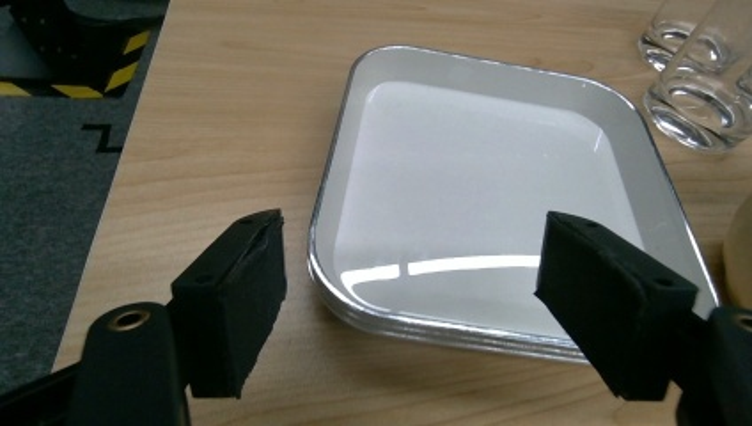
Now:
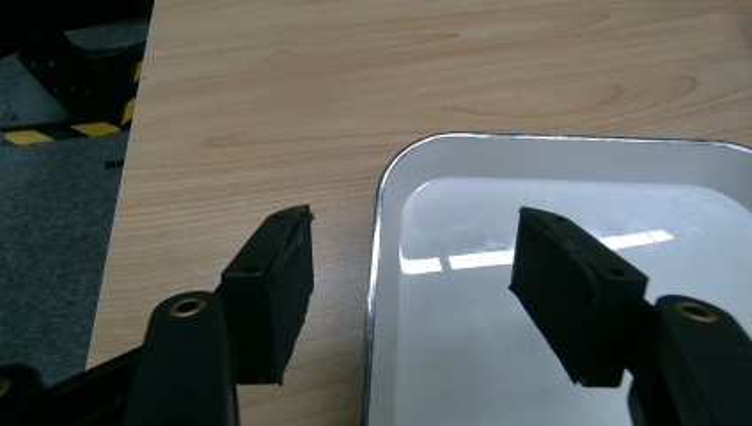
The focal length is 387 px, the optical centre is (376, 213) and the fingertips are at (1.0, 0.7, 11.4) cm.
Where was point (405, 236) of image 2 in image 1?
[365, 123]
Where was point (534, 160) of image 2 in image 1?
[464, 77]
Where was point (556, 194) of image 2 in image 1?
[478, 106]
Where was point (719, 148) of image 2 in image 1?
[591, 85]
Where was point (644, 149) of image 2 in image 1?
[541, 78]
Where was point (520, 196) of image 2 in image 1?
[452, 105]
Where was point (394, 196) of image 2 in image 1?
[358, 91]
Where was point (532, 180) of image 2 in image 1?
[462, 95]
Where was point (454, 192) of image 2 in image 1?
[404, 95]
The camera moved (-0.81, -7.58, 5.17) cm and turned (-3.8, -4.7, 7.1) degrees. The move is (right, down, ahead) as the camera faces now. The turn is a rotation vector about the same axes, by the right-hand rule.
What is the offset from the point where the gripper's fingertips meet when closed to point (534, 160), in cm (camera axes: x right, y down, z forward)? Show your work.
In image 1: (464, 77)
Lens distortion: small
Without the rotation = (464, 77) rotated by (3.8, 4.7, -7.1) degrees = (481, 32)
Disparity in y = 32 − 160 = -128 px
Pixels from centre = 32 − 213 = -181 px
Depth = (focal length × move down − pixels from centre × move ahead) / disparity = (387 × (-7.58) − (-181) × 5.17) / (-128) = (-2933.46 − (-935.77)) / (-128) = -1997.69 / (-128) = 15.6 cm
Right of the camera = (x − centre x) × depth / focal length = (534 − 376) × 15.6 / 387 = 6.4 cm
Down from the camera = (y − centre y) × depth / focal length = (160 − 213) × 15.6 / 387 = -2.1 cm
Offset = (right, down, depth) − fingertips = (6.4, -2.1, 15.6) − (1.0, 0.7, 11.4) = (5.4, -2.8, 4.2) cm
Between the fingers? no
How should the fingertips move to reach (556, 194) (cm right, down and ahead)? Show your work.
In image 1: (478, 106)
Lens distortion: small
Without the rotation = (478, 106) rotated by (3.8, 4.7, -7.1) degrees = (499, 60)
Disparity in y = 60 − 194 = -134 px
Pixels from centre = 60 − 213 = -153 px
Depth = (focal length × move down − pixels from centre × move ahead) / disparity = (387 × (-7.58) − (-153) × 5.17) / (-134) = (-2933.46 − (-791.01)) / (-134) = -2142.45 / (-134) = 16.0 cm
Right of the camera = (x − centre x) × depth / focal length = (556 − 376) × 16.0 / 387 = 7.4 cm
Down from the camera = (y − centre y) × depth / focal length = (194 − 213) × 16.0 / 387 = -0.8 cm
Offset = (right, down, depth) − fingertips = (7.4, -0.8, 16.0) − (1.0, 0.7, 11.4) = (6.4, -1.5, 4.6) cm
Between the fingers? no
